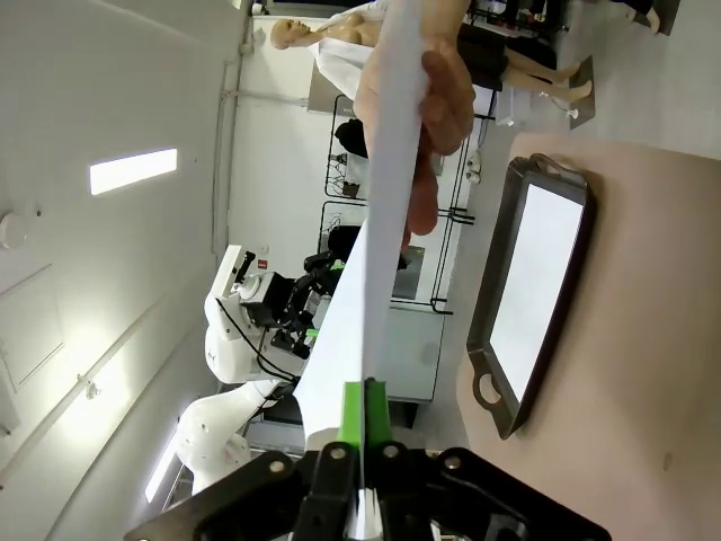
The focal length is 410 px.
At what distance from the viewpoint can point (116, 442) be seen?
7.825ft

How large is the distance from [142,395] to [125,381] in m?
0.341

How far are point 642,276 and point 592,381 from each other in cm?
13.5

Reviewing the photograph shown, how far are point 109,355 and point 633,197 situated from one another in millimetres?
2844

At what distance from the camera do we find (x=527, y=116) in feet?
8.990

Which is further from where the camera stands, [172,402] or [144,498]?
[172,402]

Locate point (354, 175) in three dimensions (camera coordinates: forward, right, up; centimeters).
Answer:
(416.9, -9.1, 113.5)

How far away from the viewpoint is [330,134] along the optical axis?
4.121 metres

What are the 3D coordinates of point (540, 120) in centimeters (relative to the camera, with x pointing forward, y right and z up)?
(249.4, 123.5, 113.9)

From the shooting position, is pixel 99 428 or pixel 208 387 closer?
pixel 99 428

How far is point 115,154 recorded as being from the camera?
215.4 centimetres

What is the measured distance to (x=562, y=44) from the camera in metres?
2.066

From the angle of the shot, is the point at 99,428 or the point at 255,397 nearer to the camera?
the point at 255,397

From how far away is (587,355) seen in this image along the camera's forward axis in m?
0.415

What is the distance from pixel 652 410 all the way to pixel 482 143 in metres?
4.293

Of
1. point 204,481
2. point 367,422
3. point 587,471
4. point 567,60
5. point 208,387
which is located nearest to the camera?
point 367,422

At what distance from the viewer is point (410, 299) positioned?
496.5cm

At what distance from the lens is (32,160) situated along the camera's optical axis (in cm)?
140.5

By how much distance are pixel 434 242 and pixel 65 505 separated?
14.450 feet

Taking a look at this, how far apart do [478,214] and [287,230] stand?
2.073 m

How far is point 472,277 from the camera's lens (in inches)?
159.60

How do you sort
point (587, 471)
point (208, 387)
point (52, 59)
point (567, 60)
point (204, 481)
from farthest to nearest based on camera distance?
point (208, 387), point (567, 60), point (52, 59), point (204, 481), point (587, 471)

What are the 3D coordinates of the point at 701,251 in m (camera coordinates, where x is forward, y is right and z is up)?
(0.250, 0.278, 0.026)
